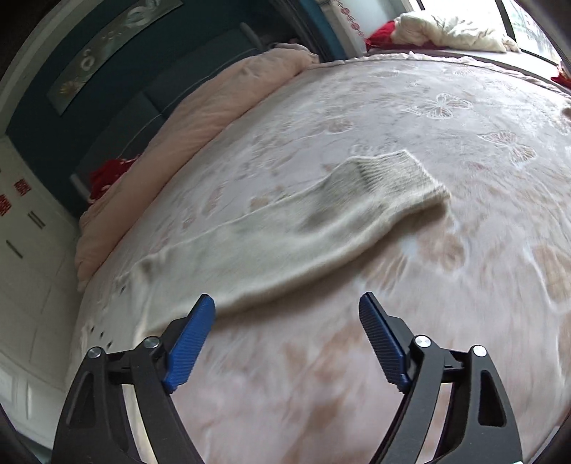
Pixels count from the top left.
farther-by the point at (x=249, y=369) vs the point at (x=392, y=333):
6.8cm
the point at (x=110, y=203) range from camera:
73.8cm
distance from the point at (x=247, y=111) to the point at (x=110, y=203):
75.2cm
the point at (x=172, y=329) range from camera:
7.5cm
